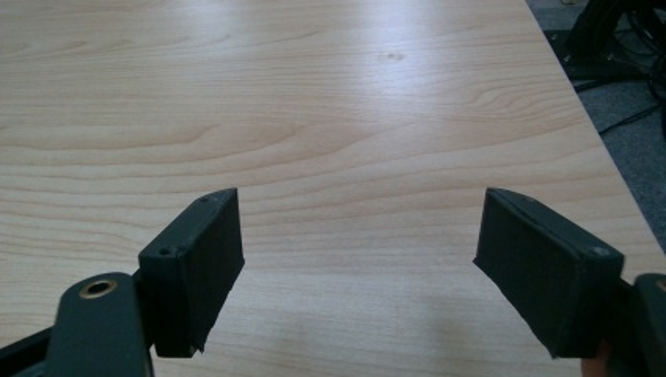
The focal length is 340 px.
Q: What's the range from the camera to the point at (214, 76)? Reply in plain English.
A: About 222 millimeters.
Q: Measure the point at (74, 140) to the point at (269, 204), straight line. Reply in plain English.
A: Somewhere around 132 millimeters.
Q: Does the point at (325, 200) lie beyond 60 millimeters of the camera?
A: Yes.
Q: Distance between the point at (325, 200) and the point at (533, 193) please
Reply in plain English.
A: Roughly 91 millimeters in a straight line.
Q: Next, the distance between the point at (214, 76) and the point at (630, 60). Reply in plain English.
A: Roughly 1602 millimeters.
